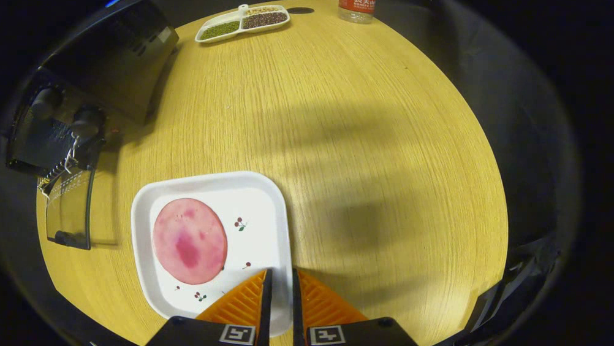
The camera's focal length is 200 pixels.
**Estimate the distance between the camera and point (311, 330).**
approx. 5.6 centimetres

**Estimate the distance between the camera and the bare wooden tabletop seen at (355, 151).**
approx. 15.8 centimetres

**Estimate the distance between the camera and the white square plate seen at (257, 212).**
approx. 14.2 centimetres

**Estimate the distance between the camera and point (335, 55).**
approx. 20.2 centimetres

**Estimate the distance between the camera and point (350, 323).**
approx. 6.0 centimetres

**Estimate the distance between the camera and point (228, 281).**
approx. 12.2 centimetres

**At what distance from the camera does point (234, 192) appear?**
approx. 14.7 centimetres

